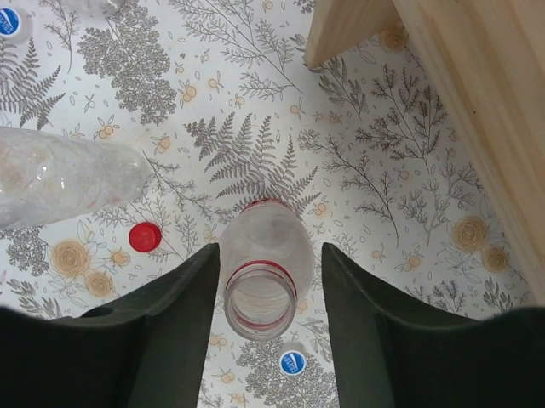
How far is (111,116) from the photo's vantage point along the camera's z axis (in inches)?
13.71

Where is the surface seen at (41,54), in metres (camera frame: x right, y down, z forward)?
(-0.240, -0.159, 0.343)

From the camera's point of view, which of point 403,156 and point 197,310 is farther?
point 403,156

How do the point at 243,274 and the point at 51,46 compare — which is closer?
the point at 243,274

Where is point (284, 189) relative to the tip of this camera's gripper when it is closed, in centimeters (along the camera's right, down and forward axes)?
(1.4, -3.8, 20.6)

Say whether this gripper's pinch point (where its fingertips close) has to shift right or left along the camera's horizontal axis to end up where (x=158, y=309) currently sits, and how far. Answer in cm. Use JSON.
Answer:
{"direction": "left", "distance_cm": 2.5}

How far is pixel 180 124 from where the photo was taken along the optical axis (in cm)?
34.9

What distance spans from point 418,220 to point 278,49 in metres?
0.23

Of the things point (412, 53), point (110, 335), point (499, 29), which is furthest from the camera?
point (412, 53)

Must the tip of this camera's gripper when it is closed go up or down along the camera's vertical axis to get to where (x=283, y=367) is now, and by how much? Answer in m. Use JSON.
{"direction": "down", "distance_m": 0.153}

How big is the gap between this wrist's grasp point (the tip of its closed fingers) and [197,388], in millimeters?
62

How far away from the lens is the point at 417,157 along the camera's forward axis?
35.1cm

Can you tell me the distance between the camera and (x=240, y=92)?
34.6 centimetres

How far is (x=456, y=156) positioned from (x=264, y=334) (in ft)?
1.00

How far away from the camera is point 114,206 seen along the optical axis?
0.33 metres

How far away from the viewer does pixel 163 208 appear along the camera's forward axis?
357 mm

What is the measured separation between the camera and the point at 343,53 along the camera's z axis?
342 millimetres

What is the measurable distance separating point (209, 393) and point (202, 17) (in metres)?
0.41

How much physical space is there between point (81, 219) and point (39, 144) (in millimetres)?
179

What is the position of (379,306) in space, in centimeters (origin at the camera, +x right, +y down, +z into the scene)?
(2.5, 2.3, 7.9)

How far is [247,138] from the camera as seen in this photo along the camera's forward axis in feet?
1.15

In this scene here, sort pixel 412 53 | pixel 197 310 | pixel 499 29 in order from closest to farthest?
pixel 197 310
pixel 499 29
pixel 412 53

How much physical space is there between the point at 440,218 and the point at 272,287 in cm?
28.1

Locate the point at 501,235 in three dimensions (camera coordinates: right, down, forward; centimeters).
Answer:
(24.9, 3.0, 35.9)

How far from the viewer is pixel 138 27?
1.115 feet

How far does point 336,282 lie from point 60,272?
36.4cm

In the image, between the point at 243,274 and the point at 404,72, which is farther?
the point at 404,72
